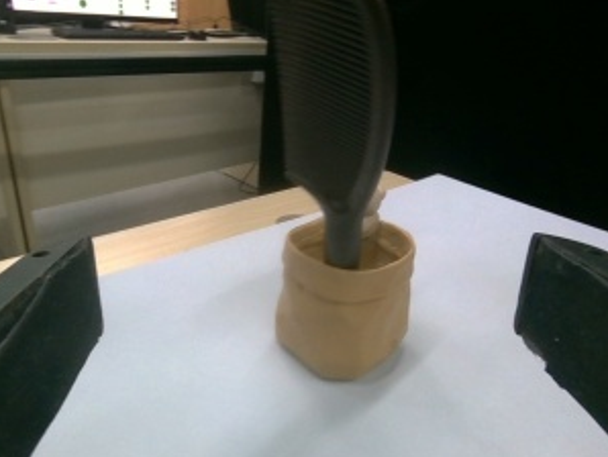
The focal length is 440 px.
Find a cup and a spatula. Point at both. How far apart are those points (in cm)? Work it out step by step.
Cup: at (343, 305), depth ≈ 23.1 cm
Spatula: at (333, 92), depth ≈ 16.7 cm
Gap in the image plane ≈ 9.3 cm
Depth gap = 23.1 - 16.7 = 6.4 cm
Total distance = sqrt(gap in the image plane^2 + depth gap^2) = sqrt(9.3^2 + 6.4^2) = 11.3 cm
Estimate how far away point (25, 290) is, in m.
0.069
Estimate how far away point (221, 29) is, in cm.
203.0
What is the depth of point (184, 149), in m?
1.626
